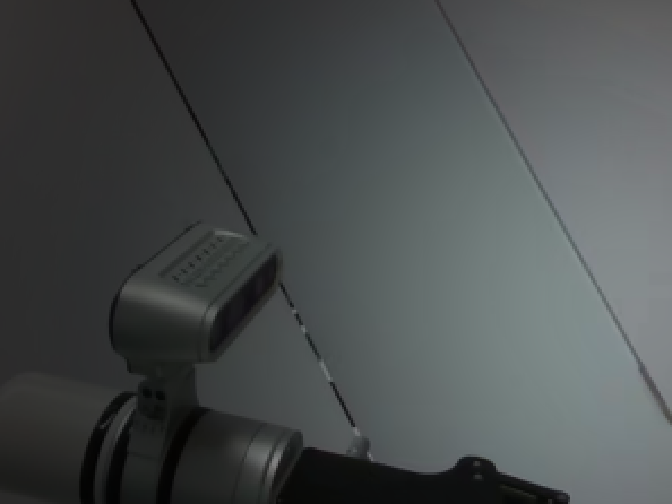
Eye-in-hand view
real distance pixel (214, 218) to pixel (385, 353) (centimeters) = 24.8
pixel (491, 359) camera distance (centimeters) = 78.9
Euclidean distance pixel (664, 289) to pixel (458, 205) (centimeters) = 19.4
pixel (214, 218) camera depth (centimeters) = 103.2
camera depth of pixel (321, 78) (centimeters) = 86.1
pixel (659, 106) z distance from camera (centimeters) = 58.7
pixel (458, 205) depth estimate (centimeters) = 76.5
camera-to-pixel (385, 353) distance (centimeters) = 91.5
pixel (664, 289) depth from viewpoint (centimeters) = 62.5
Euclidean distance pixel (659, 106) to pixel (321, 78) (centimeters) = 35.1
